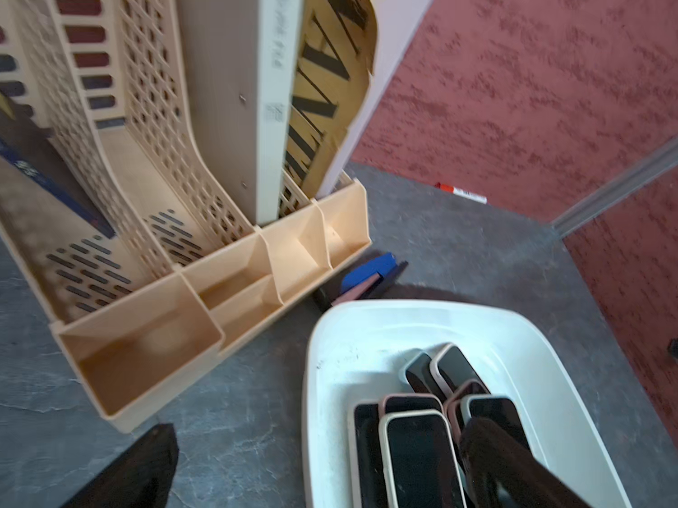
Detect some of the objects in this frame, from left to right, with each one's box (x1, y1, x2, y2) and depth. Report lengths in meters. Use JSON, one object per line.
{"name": "blue plastic object", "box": [340, 253, 397, 294], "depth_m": 0.431}
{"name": "smartphone", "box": [379, 393, 443, 418], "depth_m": 0.308}
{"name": "smartphone", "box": [401, 350, 447, 402], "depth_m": 0.362}
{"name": "smartphone", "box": [430, 343, 484, 396], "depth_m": 0.392}
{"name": "smartphone", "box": [444, 379, 489, 445], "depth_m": 0.333}
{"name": "smartphone", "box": [461, 395, 530, 451], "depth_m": 0.333}

